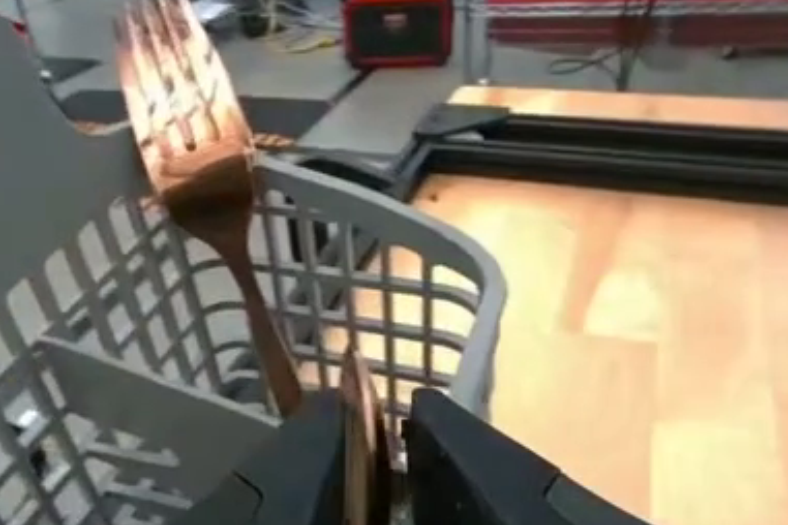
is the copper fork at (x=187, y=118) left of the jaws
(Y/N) Y.
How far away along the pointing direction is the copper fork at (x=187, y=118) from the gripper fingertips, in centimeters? Approximately 6.2 cm.
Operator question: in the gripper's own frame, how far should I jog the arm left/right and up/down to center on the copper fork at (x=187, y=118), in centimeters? Left 4.2 cm and up 4.3 cm.
